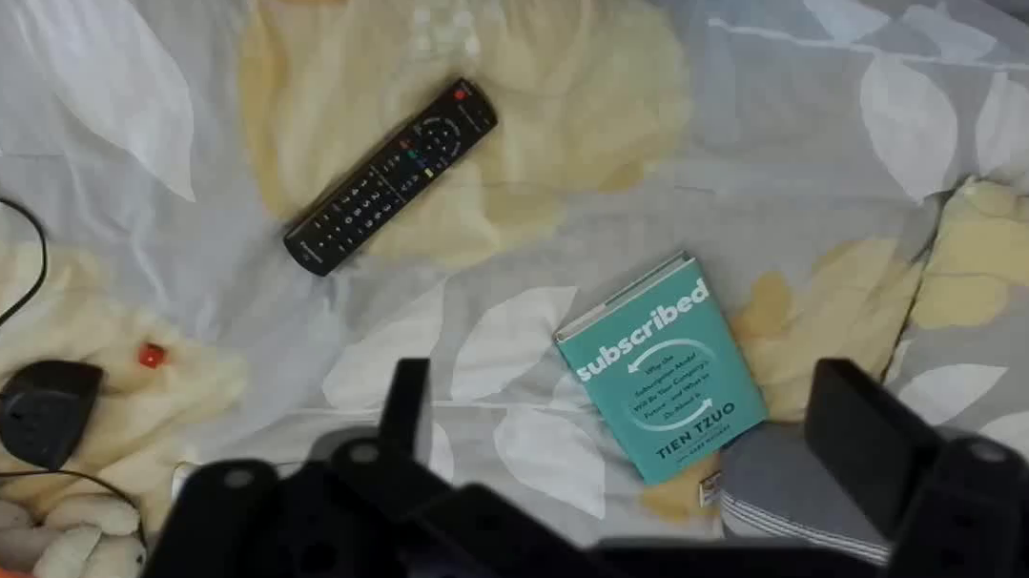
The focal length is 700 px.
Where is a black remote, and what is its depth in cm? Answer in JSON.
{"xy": [390, 177], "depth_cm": 59.6}
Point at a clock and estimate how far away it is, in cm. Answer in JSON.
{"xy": [49, 414], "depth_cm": 59.9}
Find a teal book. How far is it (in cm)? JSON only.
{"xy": [666, 377], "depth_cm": 75.9}
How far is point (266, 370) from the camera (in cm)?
65.5
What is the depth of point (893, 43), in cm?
67.4
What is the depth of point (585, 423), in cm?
77.8
